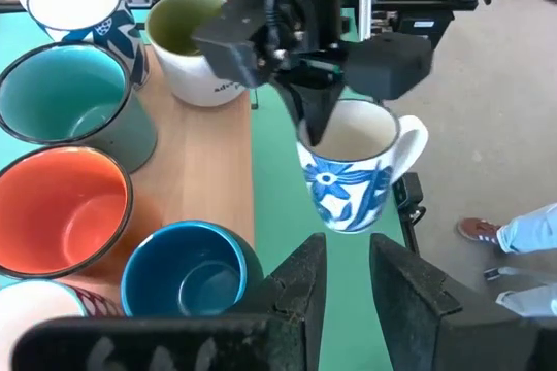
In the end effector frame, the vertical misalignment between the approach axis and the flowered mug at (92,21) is 98mm up.
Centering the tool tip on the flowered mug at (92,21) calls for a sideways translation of 226mm left.
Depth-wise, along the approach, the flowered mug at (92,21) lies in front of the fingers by 251mm.
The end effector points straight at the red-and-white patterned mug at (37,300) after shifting 203mm left and 94mm down.
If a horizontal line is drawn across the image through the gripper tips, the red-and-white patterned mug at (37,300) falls below it.
